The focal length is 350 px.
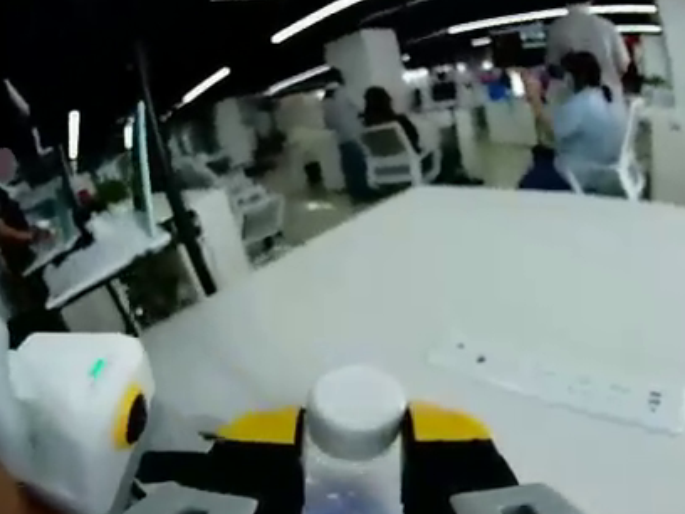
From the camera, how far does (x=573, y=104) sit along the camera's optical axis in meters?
1.486

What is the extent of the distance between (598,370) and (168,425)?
1.213 ft

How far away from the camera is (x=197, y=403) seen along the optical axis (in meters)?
0.384

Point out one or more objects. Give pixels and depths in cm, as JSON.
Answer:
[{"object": "white cap", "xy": [355, 412], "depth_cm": 10.1}]

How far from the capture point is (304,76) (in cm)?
502.1

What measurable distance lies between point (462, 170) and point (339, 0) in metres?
2.745

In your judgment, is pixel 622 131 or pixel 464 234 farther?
pixel 622 131

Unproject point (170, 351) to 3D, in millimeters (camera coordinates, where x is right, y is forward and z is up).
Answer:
(-275, 506, -152)

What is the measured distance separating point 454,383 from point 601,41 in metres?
2.372

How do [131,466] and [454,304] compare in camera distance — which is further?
[454,304]

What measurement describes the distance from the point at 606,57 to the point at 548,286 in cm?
212.8

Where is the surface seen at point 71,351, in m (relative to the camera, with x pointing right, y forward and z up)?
(-0.095, 0.095, -0.034)

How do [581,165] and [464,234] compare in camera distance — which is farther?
[581,165]

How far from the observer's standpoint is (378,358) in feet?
1.307

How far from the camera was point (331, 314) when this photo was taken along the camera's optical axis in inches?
20.05

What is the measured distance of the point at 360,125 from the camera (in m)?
3.160

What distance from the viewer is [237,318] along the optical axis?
56.2 centimetres

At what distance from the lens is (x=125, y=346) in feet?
0.360
